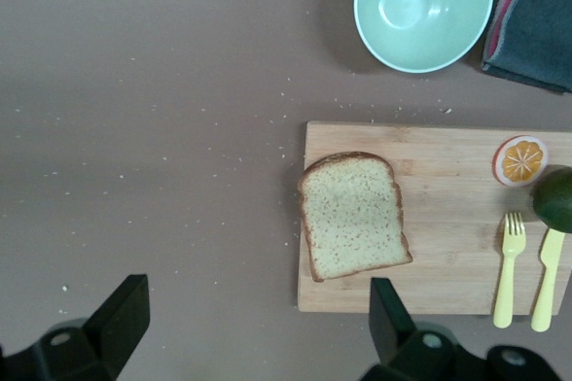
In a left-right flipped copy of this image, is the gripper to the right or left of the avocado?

right

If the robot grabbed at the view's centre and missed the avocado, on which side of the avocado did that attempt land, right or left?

left

